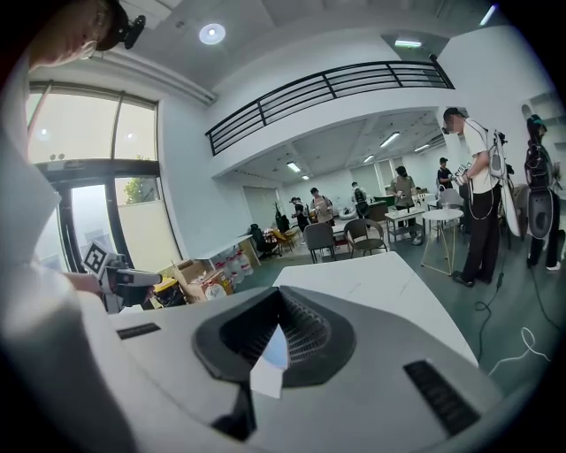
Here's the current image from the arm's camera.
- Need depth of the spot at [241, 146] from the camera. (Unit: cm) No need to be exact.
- Close to 258 cm.
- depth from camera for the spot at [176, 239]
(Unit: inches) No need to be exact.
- 85 in.
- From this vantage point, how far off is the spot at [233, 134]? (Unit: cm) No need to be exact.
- Estimated at 275 cm.
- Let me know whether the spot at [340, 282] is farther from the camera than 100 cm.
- No
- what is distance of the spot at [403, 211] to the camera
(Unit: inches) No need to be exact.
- The depth is 79 in.
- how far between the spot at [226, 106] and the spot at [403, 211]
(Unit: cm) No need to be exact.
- My estimate is 473 cm.
